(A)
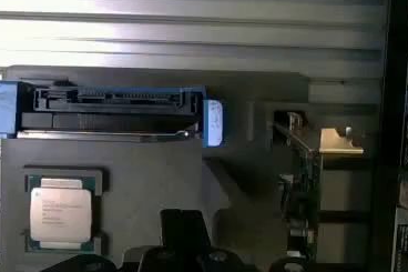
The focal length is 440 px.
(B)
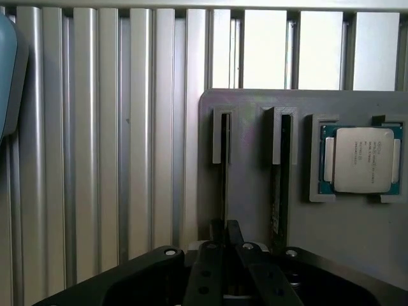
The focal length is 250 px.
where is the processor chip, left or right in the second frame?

Right

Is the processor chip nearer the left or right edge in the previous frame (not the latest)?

Left

